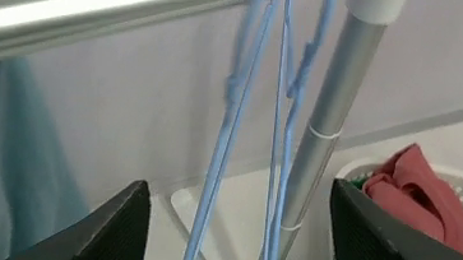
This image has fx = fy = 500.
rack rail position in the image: (87, 7)
